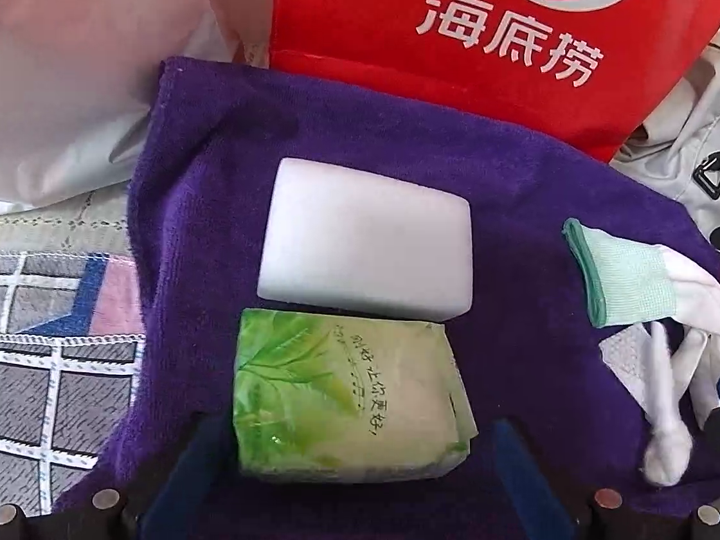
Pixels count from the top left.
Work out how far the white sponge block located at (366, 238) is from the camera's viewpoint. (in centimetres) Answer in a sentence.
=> Relative to the camera, the white sponge block located at (366, 238) sits at a depth of 13.9 centimetres.
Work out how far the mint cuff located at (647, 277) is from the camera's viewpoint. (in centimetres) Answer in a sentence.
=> Relative to the camera, the mint cuff located at (647, 277) sits at a depth of 18.4 centimetres.
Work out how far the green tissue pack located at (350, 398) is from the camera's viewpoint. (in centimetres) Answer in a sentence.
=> Relative to the camera, the green tissue pack located at (350, 398) sits at a depth of 11.8 centimetres.
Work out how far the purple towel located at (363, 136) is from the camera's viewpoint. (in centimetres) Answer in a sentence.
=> Relative to the camera, the purple towel located at (363, 136) sits at a depth of 17.9 centimetres.
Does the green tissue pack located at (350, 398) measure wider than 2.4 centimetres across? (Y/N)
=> Y
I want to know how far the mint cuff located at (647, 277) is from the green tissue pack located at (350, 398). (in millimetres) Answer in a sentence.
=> A string stretched from the mint cuff located at (647, 277) to the green tissue pack located at (350, 398) would measure 190 millimetres.
